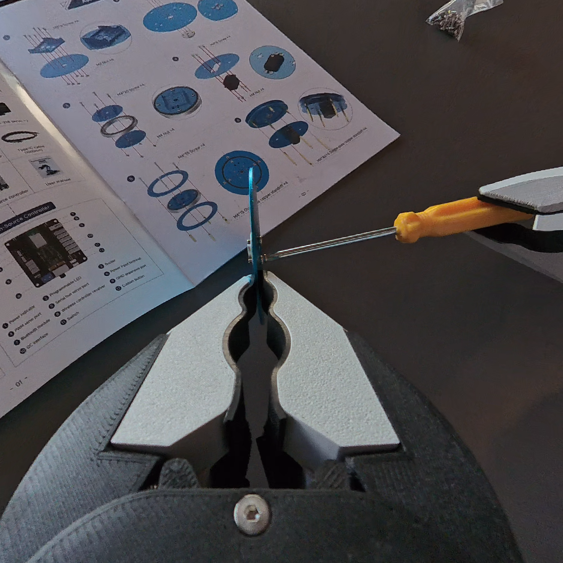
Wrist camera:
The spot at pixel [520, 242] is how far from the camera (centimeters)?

17.3 cm or so.

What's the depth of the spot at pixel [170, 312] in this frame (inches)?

The depth is 7.0 in.

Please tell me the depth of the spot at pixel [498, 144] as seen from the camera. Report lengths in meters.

Close to 0.283 m.

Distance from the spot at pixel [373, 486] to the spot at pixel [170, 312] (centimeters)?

The distance is about 15.2 cm.

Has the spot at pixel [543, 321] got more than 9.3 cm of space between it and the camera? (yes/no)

Yes.

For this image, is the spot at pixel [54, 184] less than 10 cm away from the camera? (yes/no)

No.

